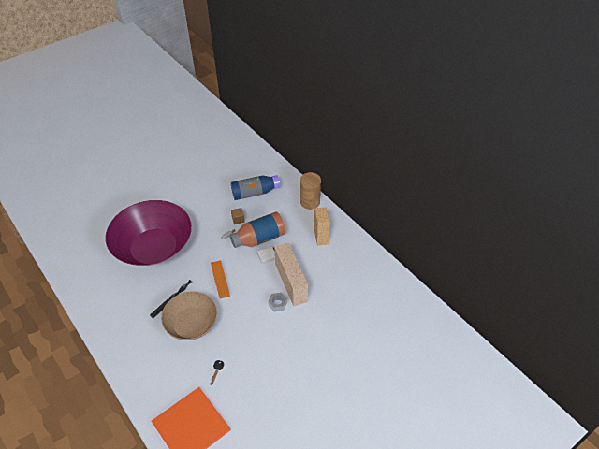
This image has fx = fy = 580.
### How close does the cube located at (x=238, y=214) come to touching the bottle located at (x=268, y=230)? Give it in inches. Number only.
1.2

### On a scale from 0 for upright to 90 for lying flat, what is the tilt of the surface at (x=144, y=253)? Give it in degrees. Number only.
90

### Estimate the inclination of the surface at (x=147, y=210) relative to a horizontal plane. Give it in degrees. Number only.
53

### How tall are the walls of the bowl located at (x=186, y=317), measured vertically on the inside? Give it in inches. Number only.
1.1

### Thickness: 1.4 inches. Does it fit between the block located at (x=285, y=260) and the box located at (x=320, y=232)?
Yes.

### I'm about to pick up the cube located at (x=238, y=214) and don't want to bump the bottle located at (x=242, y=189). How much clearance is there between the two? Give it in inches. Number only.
1.4

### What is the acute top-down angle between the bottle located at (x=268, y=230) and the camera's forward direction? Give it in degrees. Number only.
63

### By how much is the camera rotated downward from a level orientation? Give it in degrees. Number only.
49

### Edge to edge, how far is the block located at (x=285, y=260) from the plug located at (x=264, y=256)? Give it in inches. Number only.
0.4

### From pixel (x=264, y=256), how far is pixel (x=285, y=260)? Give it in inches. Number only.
3.2

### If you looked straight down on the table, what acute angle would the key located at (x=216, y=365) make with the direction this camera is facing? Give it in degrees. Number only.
16

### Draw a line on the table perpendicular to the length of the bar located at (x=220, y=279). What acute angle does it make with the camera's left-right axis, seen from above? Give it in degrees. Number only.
17

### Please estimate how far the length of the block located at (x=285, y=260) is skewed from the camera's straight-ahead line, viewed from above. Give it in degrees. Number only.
20

